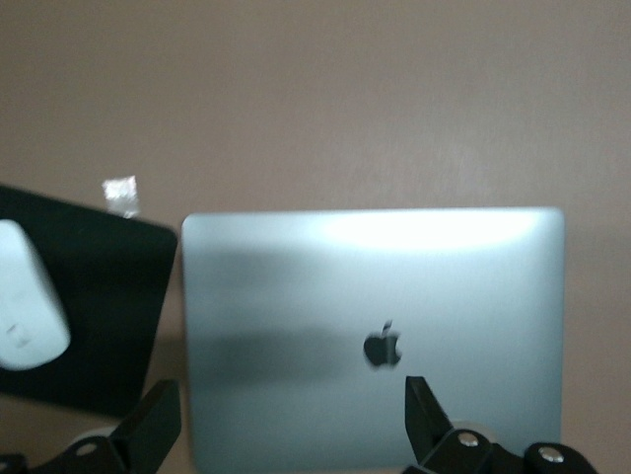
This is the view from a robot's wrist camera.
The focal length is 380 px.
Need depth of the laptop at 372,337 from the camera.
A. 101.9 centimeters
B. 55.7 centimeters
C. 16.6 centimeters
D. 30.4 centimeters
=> D.
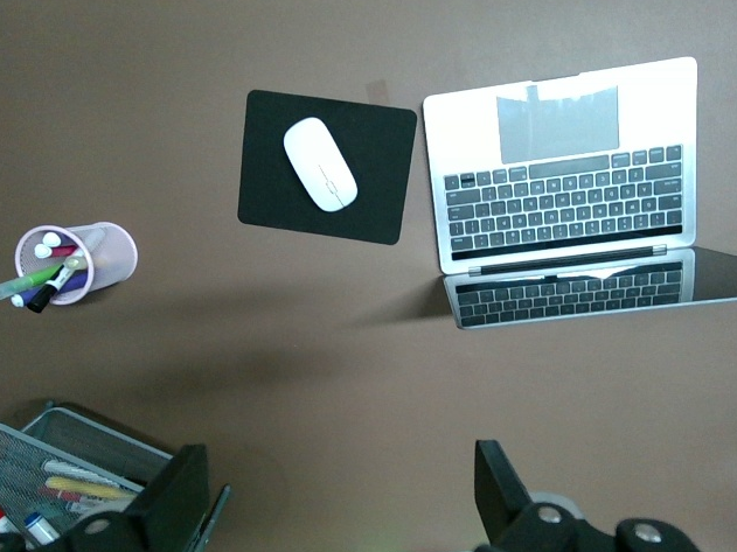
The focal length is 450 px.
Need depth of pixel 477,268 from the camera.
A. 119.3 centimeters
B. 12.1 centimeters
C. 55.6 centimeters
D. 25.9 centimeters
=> C.
